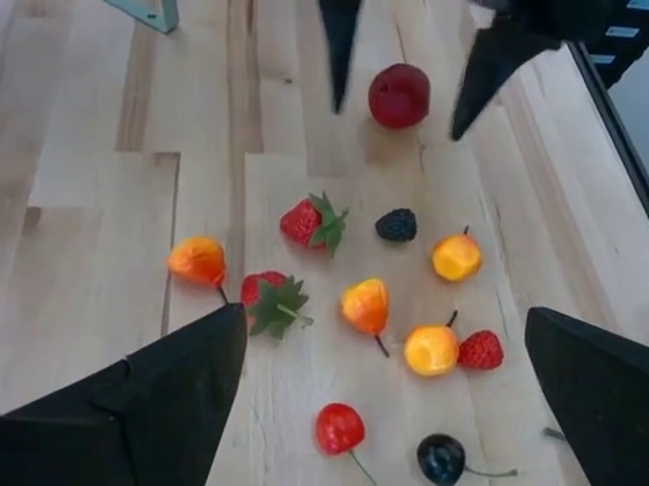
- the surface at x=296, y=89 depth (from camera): 35.0cm
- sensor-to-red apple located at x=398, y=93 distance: 31.0cm
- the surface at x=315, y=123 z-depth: 33.6cm
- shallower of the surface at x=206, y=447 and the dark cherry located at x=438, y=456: the surface at x=206, y=447
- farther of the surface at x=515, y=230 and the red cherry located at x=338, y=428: the surface at x=515, y=230
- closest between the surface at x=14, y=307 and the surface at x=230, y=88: the surface at x=14, y=307
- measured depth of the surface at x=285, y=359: 25.3cm
